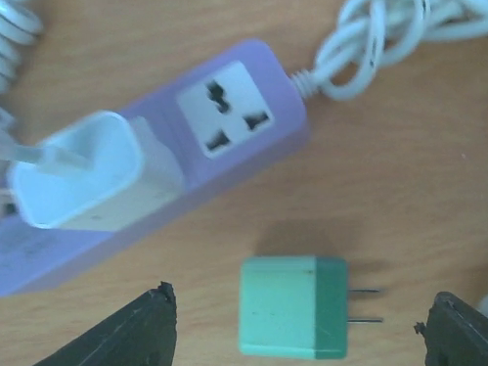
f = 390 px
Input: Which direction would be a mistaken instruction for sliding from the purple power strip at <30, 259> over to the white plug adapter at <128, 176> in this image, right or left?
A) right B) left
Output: B
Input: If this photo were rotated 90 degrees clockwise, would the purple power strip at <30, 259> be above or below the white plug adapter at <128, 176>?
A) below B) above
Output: B
